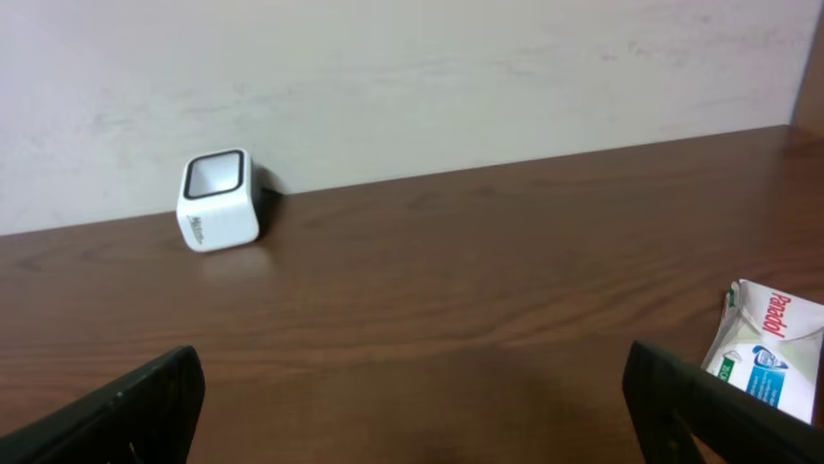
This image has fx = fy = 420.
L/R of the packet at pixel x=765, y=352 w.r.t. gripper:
right
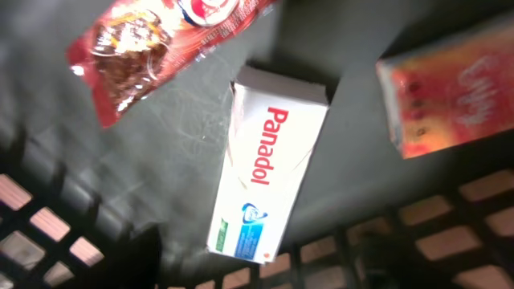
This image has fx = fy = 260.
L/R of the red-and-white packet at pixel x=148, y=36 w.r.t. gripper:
left
